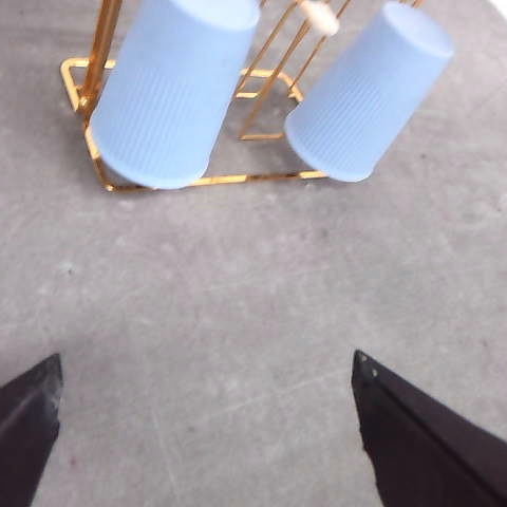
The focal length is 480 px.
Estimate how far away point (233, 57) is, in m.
0.251
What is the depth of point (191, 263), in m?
0.341
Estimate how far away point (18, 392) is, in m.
0.101
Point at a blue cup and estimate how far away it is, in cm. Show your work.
Pixel: (355, 111)
Opposite edges: (335, 62), (406, 122)
Size in the image = sqrt((406 - 335)^2 + (122 - 62)^2) = 93 px
Physical size: about 7.0 cm
Depth = focal length * physical size / size in the image = 480 * 7.0 / 93 = 36.1 cm
